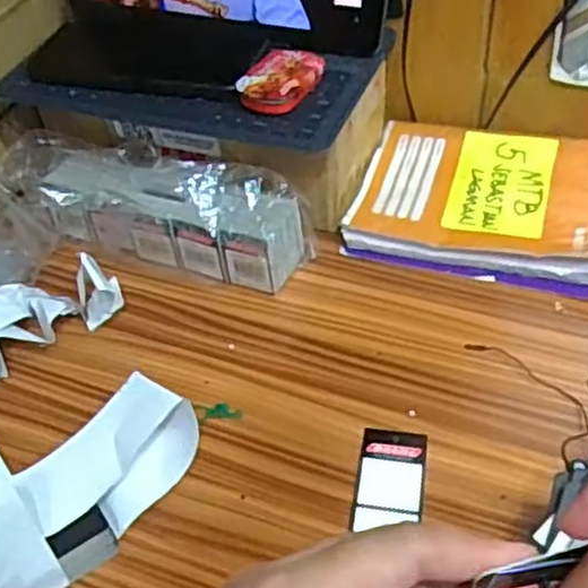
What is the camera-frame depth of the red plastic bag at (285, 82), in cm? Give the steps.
Edges: (249, 110), (311, 52)
True span across the line of sight ≈ 5.9 cm
Span in pixels = √((311 − 249)² + (110 − 52)²) = 85 px
Focal length ≈ 790 px
Depth = focal length × true span / span in pixels = 790 × 5.9 / 85 = 54.8 cm
